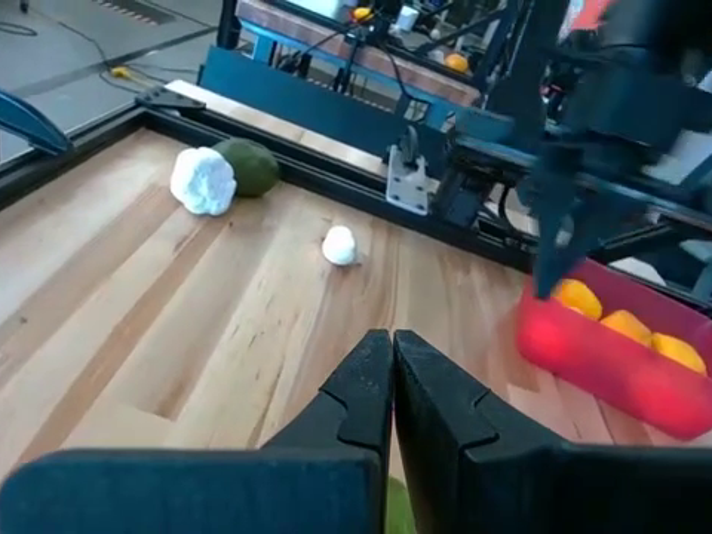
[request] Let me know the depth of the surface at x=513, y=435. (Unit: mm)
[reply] about 60 mm
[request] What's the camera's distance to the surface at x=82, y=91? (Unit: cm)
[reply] about 256.2 cm
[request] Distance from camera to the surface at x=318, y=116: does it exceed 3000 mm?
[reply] no
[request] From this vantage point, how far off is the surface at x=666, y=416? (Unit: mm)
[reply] about 403 mm
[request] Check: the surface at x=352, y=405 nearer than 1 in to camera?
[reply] no
